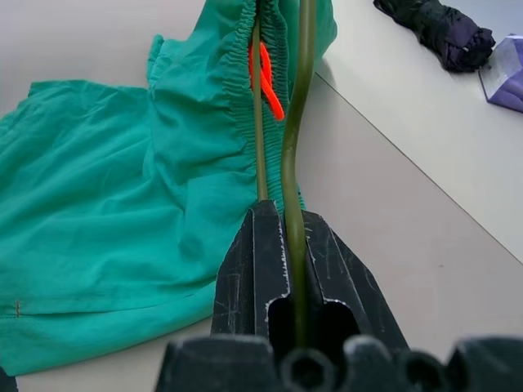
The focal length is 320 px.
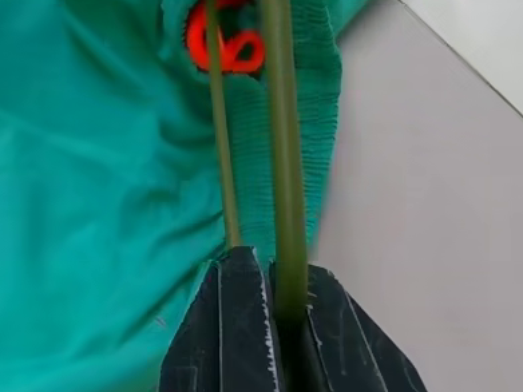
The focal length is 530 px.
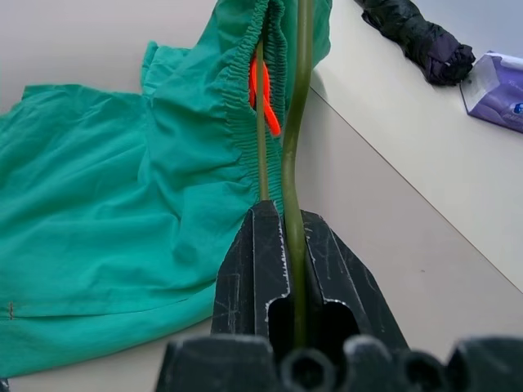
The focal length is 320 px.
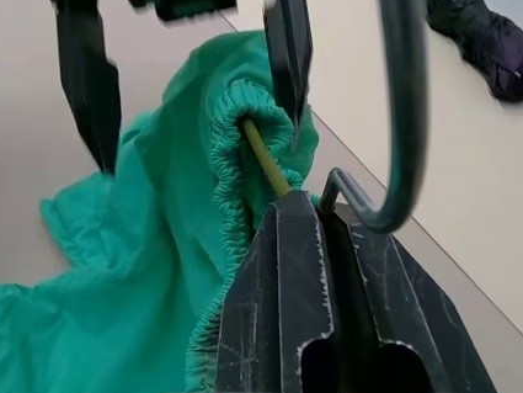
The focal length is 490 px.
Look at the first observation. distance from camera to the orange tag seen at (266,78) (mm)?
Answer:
167 millimeters
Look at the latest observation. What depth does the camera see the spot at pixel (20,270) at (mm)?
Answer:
307 millimeters
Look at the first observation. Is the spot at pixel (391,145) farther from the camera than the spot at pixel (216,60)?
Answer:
yes
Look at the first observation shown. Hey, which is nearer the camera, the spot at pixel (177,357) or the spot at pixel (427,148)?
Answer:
the spot at pixel (177,357)
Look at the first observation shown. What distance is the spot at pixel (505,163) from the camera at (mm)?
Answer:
384 millimeters
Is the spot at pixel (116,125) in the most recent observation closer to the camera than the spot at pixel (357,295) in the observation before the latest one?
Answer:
no
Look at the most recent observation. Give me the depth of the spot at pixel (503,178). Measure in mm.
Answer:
445 millimeters
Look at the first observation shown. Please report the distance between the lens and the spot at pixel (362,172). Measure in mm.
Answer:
334 millimeters
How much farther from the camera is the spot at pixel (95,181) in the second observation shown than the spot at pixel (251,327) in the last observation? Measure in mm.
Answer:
150 millimeters
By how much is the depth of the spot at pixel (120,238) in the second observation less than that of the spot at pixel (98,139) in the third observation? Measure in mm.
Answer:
87 millimeters
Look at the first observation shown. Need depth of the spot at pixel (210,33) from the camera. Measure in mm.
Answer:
227 millimeters
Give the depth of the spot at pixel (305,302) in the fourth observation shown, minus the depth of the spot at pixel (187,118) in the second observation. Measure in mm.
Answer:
-161 millimeters
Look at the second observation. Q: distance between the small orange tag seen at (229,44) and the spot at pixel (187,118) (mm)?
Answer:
55 millimeters
